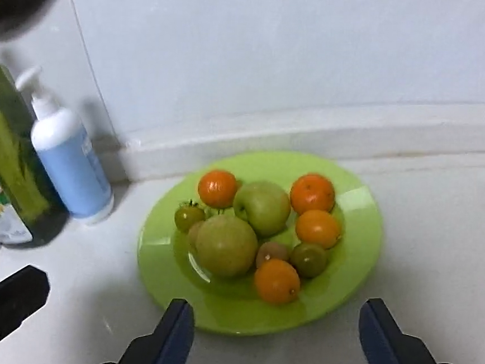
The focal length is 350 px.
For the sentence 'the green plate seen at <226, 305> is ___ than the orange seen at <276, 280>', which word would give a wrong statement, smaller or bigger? smaller
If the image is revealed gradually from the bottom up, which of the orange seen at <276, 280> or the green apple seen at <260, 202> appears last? the green apple
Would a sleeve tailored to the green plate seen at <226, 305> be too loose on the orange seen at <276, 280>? yes
